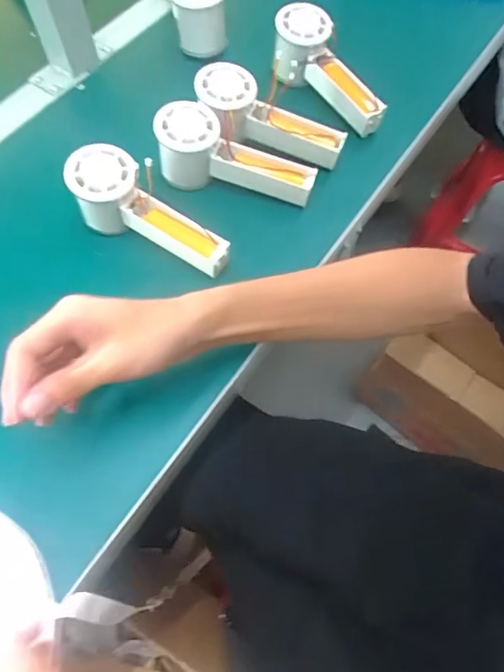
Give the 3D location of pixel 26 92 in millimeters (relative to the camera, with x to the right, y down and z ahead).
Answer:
(-248, -269, 530)

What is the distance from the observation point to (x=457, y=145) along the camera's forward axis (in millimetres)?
1146

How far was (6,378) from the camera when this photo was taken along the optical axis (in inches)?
12.00

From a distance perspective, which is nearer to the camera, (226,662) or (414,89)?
(226,662)

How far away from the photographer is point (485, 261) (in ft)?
1.183

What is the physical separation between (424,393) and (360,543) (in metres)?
0.477

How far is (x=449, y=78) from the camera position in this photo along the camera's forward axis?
653 millimetres

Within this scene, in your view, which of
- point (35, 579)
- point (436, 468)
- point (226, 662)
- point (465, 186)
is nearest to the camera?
point (35, 579)

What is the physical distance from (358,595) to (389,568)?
38 millimetres

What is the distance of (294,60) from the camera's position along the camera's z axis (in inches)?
19.05

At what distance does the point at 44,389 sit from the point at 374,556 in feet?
1.029

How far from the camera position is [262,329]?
354 mm

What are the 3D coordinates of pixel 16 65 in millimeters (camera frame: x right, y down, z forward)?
(-476, -549, 974)

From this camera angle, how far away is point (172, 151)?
0.431 metres

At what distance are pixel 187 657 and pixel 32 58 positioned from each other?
1058 millimetres

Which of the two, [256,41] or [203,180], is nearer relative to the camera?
[203,180]

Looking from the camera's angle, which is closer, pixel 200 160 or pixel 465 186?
pixel 200 160

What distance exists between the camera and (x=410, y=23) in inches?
24.24

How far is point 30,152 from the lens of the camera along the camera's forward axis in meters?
0.489

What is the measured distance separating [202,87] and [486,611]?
1.681ft

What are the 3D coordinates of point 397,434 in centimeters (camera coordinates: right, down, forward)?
(33.1, 22.4, 109.2)

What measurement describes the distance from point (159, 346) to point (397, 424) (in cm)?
87.8

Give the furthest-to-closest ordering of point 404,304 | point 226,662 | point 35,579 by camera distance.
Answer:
point 226,662, point 404,304, point 35,579
